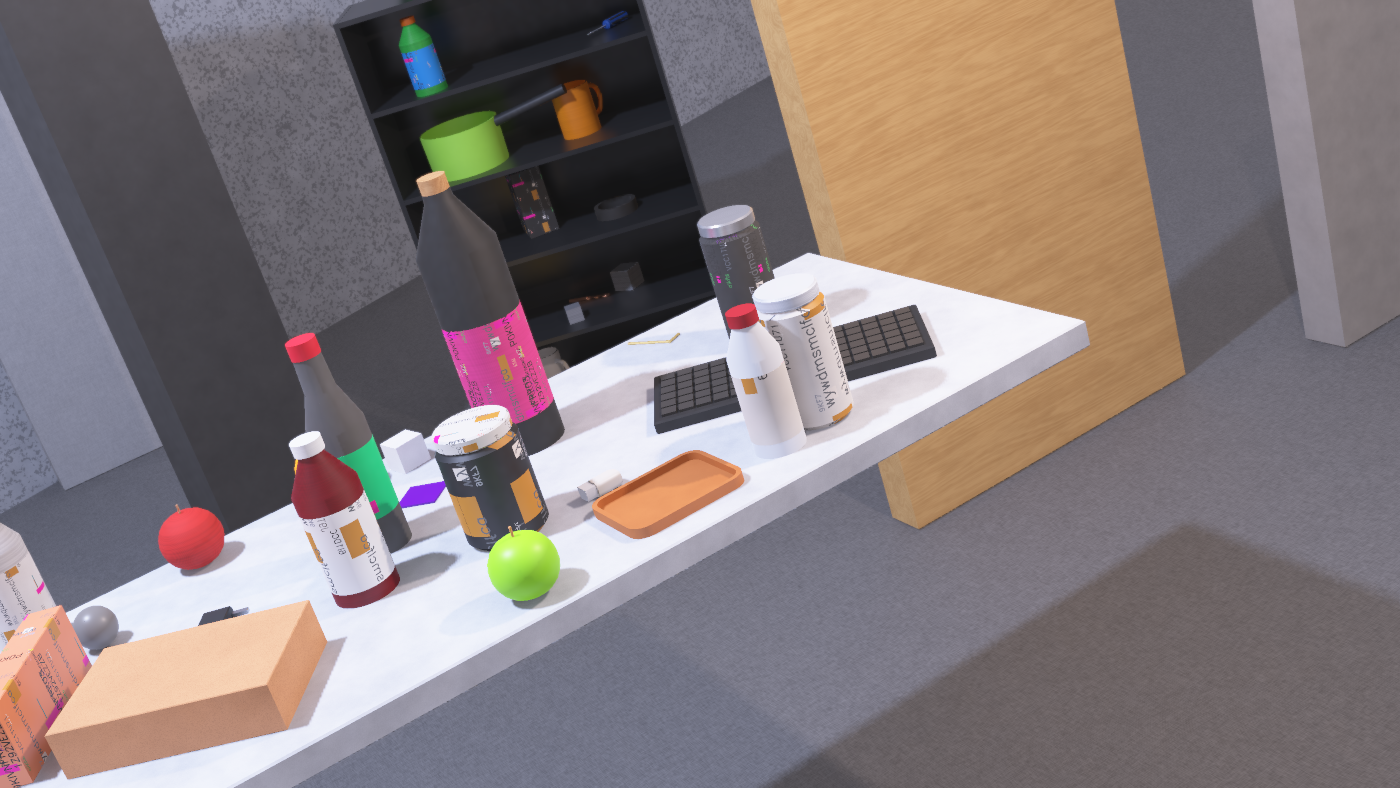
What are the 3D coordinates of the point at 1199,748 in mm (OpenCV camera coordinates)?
(631, 448, 2112)

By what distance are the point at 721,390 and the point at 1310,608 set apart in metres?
1.03

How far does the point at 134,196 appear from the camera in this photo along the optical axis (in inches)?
117.44

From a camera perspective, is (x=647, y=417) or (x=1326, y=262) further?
(x=1326, y=262)

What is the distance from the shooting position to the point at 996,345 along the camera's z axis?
1707 mm

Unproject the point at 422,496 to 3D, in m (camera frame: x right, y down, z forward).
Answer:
(-0.294, 0.109, 1.772)

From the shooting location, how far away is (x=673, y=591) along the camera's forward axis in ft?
9.41

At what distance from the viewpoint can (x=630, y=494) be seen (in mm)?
1627

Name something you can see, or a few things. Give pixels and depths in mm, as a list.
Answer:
- bottle (340, 526): 1548 mm

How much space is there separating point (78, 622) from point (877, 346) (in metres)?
0.85

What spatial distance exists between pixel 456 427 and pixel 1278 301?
2.13 meters

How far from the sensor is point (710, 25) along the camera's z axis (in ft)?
19.58

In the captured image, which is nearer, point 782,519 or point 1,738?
point 1,738

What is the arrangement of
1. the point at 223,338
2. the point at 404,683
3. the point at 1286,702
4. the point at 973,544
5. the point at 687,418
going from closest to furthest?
the point at 404,683 < the point at 687,418 < the point at 1286,702 < the point at 973,544 < the point at 223,338

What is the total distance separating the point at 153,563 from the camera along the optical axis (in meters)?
3.64

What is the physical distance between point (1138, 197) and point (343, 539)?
1801 millimetres

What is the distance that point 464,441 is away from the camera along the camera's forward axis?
1557 millimetres

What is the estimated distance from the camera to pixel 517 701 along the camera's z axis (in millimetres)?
2687
